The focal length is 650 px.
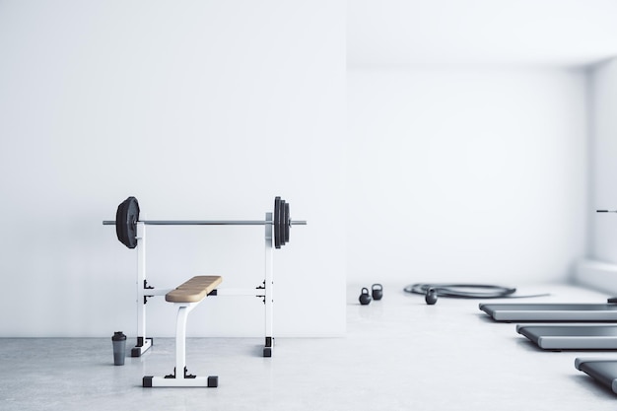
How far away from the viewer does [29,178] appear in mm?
4887

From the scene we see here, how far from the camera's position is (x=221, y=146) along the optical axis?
4.91 m

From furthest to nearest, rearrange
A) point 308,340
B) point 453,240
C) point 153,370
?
point 453,240 > point 308,340 > point 153,370

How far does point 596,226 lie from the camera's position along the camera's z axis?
26.9ft

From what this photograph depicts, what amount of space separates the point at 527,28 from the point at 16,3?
4.75 meters

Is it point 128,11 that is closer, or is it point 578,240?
point 128,11

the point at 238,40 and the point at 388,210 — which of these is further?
the point at 388,210

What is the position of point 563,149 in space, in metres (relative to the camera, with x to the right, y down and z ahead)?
(3.29, -0.73, 8.36)

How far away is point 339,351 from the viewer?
4.39 m

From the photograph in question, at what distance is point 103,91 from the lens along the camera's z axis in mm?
4910

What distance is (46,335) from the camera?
4859 mm

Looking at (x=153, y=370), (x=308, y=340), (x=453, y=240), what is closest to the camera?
(x=153, y=370)

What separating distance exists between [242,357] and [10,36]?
2998 millimetres

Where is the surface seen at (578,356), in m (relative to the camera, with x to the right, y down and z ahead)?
(1.78, 0.99, 4.27)

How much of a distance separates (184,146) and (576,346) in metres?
3.11

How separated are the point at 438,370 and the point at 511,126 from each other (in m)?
5.24

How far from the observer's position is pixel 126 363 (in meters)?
4.07

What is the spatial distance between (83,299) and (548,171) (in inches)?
237

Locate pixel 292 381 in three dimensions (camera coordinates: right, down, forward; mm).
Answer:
(-91, 989, 3627)

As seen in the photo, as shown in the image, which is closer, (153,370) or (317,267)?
(153,370)

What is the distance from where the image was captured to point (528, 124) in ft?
27.5

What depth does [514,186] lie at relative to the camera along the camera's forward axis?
8336 millimetres

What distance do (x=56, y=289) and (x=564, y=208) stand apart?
20.6ft
